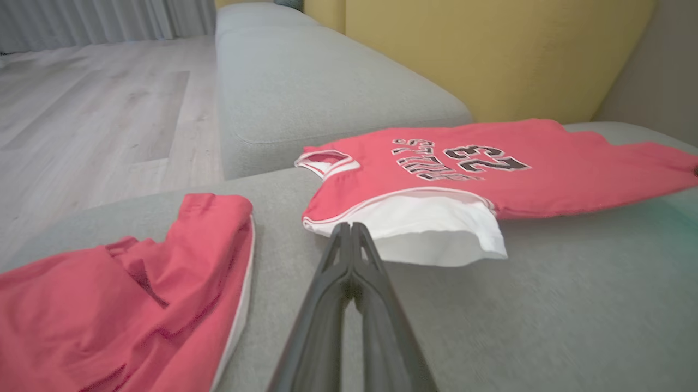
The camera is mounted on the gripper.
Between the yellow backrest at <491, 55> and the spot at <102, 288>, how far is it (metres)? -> 0.748 m
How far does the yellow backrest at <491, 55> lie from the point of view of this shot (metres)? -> The yellow backrest at <491, 55> sits about 0.584 m away.
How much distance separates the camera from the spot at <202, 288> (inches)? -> I'd estimate 6.7 in.
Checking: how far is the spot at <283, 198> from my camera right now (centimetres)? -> I'd estimate 29.2 cm.
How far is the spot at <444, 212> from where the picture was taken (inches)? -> About 6.3 in.
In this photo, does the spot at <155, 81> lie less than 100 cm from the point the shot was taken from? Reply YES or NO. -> NO.
